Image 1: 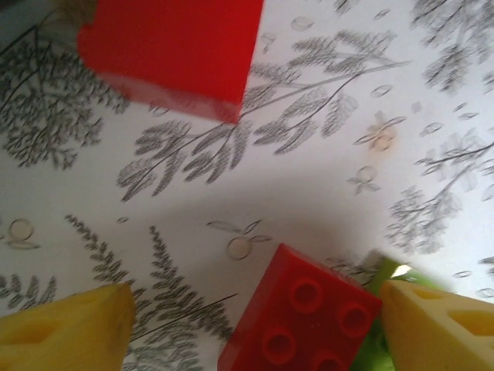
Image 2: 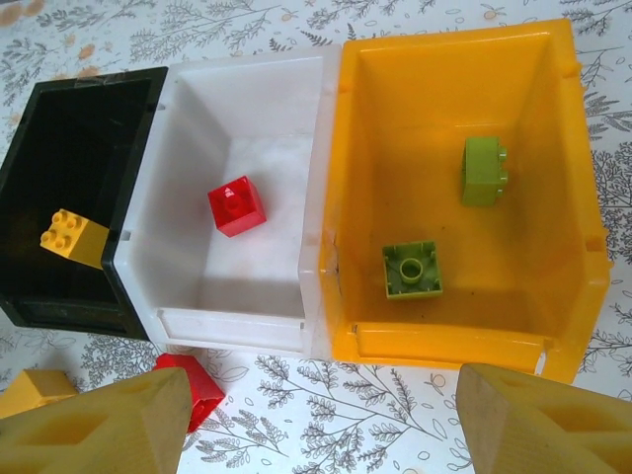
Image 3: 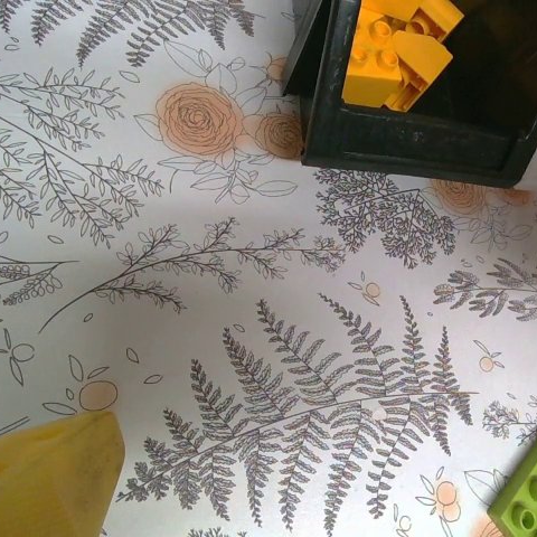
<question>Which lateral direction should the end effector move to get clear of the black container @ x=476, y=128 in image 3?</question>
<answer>left</answer>
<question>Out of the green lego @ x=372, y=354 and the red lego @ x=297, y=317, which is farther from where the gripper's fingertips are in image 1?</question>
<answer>green lego</answer>
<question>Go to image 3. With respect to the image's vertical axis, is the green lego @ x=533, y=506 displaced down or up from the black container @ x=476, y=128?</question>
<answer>down</answer>
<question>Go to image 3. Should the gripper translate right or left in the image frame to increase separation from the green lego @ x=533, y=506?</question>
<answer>left</answer>
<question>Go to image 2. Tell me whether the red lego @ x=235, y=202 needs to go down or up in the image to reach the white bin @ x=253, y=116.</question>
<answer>up</answer>
